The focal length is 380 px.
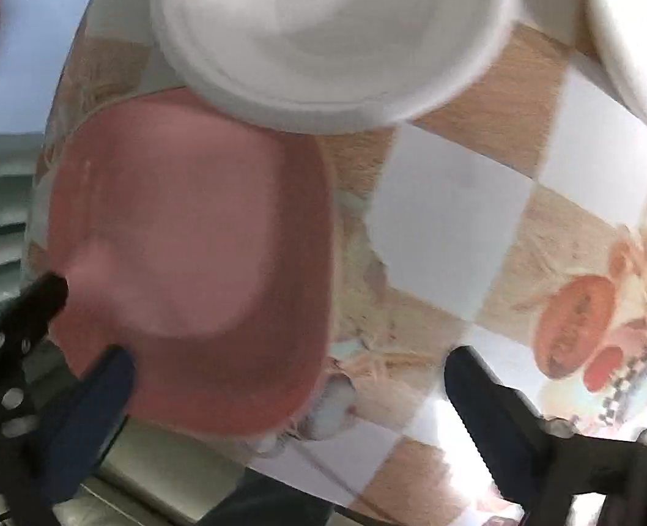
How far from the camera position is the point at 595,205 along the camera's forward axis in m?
0.149

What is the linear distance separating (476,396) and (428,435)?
123mm

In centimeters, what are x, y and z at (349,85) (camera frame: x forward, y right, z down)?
(12.9, 1.1, -6.5)

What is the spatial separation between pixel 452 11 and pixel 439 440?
21.3cm

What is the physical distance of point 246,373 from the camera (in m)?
0.174

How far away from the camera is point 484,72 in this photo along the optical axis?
0.129m

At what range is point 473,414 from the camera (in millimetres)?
91

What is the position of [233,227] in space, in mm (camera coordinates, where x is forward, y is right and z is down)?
(167, -40, -16)

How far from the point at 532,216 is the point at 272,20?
0.138 meters

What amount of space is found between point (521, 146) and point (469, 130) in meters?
0.027

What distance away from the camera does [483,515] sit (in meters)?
0.198

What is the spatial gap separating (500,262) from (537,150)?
53 millimetres

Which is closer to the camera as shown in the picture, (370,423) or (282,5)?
(282,5)

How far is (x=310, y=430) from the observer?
0.615ft

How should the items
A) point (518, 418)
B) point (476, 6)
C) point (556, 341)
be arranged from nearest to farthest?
point (518, 418), point (476, 6), point (556, 341)

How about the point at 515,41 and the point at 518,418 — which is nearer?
the point at 518,418

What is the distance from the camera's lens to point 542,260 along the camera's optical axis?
15.7 cm

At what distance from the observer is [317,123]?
0.130 meters

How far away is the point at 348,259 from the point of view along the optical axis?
0.154 metres

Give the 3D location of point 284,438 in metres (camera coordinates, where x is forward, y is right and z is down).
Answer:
(0.189, -0.019, 0.096)

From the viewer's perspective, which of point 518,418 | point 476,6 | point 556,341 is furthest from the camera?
point 556,341

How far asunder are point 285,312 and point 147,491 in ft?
2.696

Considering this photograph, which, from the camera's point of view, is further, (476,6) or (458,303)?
(458,303)
